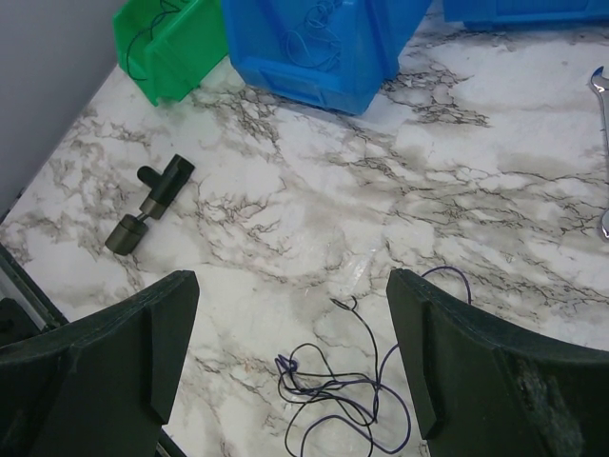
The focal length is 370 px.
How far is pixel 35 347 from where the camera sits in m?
0.074

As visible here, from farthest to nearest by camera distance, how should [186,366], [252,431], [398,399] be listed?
[186,366], [252,431], [398,399]

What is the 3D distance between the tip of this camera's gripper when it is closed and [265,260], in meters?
0.209

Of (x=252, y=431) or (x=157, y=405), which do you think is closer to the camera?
(x=157, y=405)

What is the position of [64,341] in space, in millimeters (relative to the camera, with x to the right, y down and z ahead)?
(-51, 23, 78)

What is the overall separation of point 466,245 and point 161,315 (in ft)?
0.814

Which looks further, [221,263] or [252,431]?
[221,263]

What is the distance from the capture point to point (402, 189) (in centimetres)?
32.8

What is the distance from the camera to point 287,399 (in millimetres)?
302

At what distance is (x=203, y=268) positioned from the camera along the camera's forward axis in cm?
37.9

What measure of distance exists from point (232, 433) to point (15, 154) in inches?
21.74

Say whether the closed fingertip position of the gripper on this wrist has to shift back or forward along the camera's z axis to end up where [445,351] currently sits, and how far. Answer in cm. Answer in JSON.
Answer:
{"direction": "back", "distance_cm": 5.9}

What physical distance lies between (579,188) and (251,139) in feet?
1.012

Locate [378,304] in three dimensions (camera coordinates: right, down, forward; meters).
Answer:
(0.057, 0.059, 0.301)

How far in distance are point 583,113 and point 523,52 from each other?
0.265 ft

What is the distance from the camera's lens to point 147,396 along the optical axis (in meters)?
0.102

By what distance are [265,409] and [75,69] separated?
598 millimetres

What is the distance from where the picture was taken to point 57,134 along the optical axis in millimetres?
607

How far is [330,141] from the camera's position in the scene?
0.375 meters

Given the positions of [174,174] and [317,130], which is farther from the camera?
[174,174]

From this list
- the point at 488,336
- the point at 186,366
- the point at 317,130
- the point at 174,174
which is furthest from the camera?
the point at 174,174

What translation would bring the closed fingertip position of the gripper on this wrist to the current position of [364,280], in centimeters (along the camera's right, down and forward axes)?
(5.4, 2.2, 16.3)

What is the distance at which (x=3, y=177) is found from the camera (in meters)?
0.573

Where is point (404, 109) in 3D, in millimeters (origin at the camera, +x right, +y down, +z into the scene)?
(94, -116, 356)

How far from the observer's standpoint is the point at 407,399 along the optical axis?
269 millimetres

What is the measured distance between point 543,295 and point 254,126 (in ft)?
1.059

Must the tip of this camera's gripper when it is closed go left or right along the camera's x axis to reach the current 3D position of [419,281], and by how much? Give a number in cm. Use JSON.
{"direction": "right", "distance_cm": 4.3}
